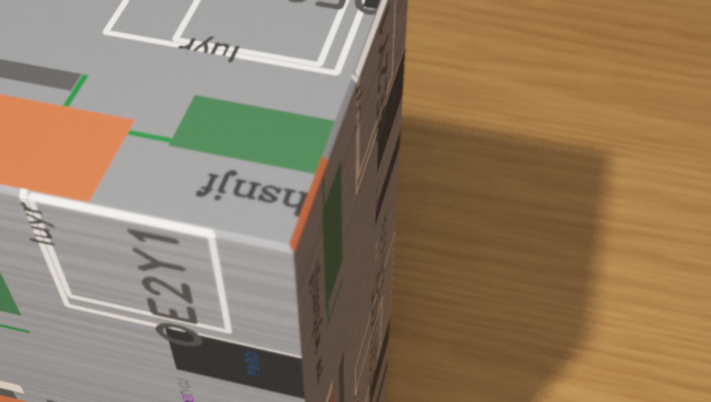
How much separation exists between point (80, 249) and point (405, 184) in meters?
0.245

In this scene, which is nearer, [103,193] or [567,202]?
[103,193]

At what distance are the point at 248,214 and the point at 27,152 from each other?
0.033 meters

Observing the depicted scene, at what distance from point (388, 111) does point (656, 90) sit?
10.15 inches

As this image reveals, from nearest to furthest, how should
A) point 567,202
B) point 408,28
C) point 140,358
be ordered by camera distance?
point 140,358 < point 567,202 < point 408,28

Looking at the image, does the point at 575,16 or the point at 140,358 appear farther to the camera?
the point at 575,16

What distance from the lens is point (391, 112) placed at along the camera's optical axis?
18.3cm

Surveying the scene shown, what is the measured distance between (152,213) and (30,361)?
0.187 ft

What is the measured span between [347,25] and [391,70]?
0.088 ft

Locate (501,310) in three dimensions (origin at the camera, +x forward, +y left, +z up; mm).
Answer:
(332, -51, -38)

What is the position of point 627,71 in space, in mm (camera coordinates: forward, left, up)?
(411, -117, 56)

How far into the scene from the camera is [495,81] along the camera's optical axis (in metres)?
0.406

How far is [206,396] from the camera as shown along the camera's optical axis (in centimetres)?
15.7

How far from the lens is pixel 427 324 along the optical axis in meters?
0.328

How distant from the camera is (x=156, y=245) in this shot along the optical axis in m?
0.126

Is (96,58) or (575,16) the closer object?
(96,58)

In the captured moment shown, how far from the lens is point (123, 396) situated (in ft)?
0.541

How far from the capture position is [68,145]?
0.130 metres

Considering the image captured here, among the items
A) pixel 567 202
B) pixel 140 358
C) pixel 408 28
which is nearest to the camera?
pixel 140 358

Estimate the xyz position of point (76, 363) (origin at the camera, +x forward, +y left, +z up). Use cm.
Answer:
(16.0, 4.7, -2.7)

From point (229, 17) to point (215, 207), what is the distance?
0.038m

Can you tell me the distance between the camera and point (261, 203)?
0.124m

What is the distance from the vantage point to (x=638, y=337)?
1.066 feet
